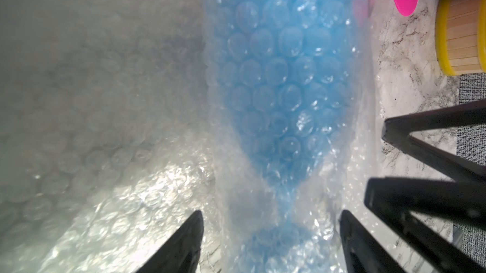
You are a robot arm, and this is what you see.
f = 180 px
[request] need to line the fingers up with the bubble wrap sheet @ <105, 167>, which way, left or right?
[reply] Easy: left.
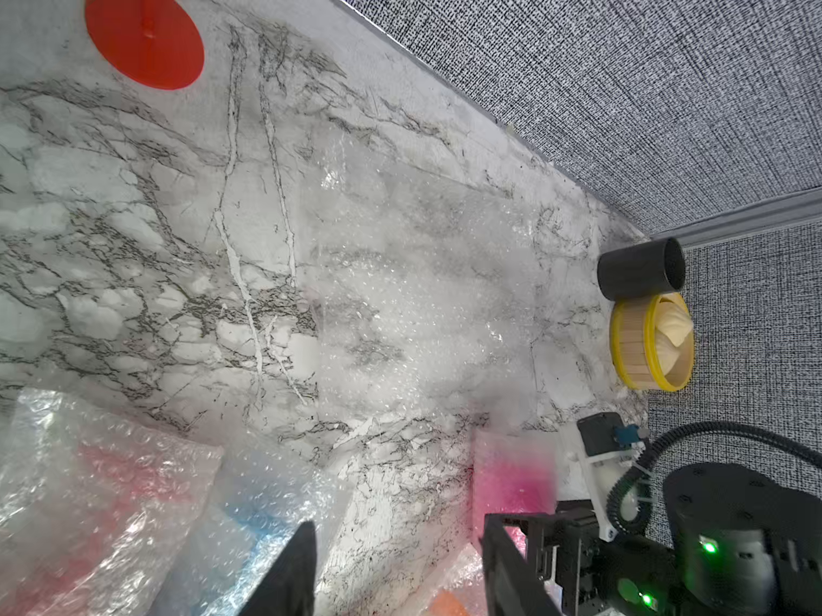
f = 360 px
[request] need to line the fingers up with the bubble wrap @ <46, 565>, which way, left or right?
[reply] Easy: left.
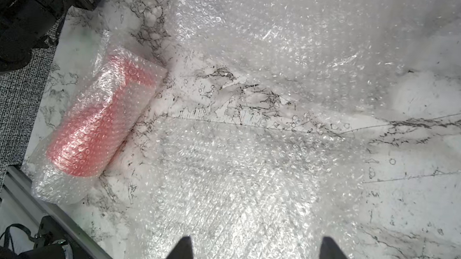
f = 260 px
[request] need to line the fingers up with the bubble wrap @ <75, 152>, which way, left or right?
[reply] Easy: left.
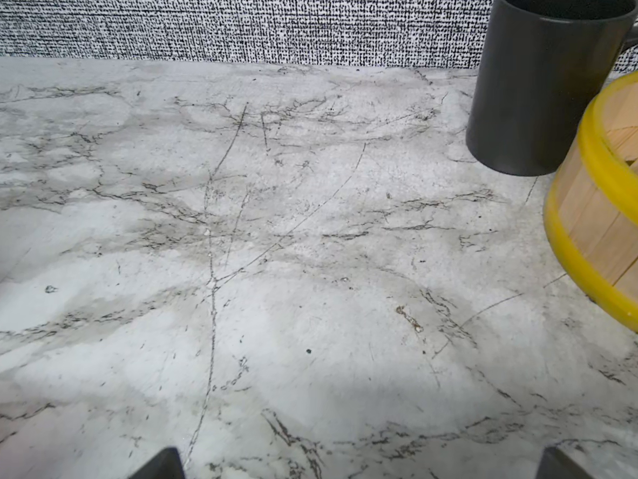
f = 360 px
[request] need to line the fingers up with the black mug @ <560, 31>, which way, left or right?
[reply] Easy: right.
